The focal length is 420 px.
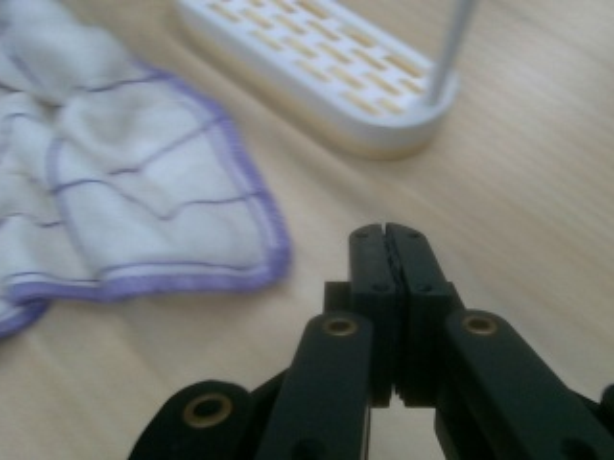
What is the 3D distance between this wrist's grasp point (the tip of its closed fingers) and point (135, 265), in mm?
103

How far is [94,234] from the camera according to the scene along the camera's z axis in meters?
0.186

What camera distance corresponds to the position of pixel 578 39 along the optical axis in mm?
241

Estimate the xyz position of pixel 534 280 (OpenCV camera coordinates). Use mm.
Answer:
(100, 22, 175)

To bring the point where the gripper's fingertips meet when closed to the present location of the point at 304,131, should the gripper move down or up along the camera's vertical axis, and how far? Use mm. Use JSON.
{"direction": "up", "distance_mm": 56}

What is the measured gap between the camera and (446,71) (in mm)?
167

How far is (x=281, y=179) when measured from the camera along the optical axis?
0.199m

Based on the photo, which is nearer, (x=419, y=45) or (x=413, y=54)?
(x=413, y=54)

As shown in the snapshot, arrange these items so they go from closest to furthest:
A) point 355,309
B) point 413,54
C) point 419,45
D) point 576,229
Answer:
point 355,309, point 576,229, point 413,54, point 419,45

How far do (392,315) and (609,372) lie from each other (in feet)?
0.462

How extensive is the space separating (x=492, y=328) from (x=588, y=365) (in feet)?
0.430

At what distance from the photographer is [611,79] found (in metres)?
0.226

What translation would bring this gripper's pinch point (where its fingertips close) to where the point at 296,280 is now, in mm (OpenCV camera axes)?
(-23, 15, 66)

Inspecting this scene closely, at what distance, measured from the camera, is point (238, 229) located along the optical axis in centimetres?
18.8

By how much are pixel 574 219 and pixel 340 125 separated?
0.120 meters

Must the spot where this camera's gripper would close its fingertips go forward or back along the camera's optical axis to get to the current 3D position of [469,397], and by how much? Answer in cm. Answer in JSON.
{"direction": "back", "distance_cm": 5.4}

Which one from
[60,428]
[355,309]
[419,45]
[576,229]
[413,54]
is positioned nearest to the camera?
[355,309]

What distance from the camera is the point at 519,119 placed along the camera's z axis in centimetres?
21.3

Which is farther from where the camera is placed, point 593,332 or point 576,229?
point 576,229

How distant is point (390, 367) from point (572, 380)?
0.127 meters

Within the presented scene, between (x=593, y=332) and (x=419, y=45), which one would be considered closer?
(x=593, y=332)

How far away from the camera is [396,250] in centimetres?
9.1

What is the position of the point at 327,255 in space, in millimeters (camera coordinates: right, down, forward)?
(9, 11, 182)

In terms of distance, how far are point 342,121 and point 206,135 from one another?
0.069 m

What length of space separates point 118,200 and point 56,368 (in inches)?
2.86

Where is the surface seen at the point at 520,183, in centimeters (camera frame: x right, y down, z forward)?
(10.6, -2.3, 19.7)

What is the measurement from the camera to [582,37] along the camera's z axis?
242 mm
